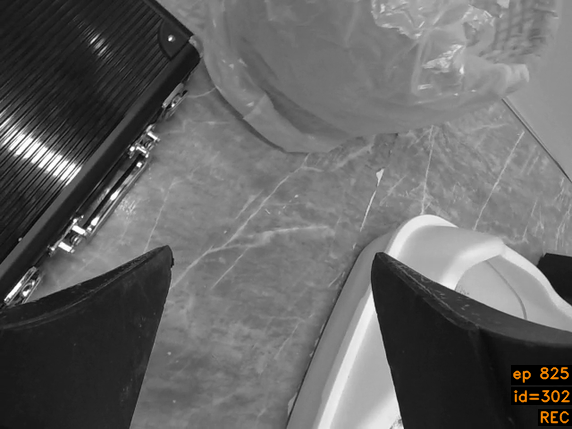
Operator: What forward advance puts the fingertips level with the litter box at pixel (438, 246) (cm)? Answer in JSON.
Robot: {"value_cm": 11}
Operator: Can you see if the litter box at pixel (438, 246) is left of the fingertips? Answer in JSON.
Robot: {"value": false}
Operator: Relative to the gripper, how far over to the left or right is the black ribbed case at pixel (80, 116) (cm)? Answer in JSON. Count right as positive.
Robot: {"right_cm": -14}
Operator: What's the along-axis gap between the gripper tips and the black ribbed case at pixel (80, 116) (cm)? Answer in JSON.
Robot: {"value_cm": 13}
